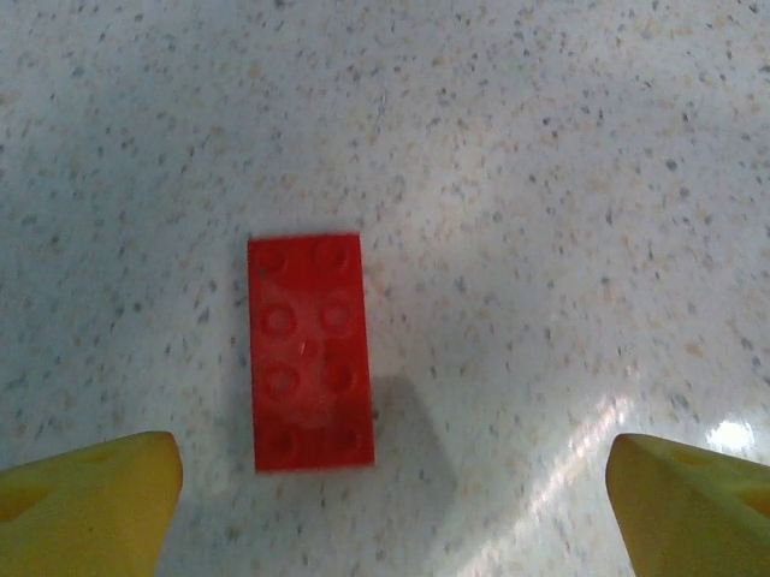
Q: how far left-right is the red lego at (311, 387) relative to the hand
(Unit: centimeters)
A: 2.2 left
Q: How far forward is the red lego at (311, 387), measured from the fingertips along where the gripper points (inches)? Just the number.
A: 1.2
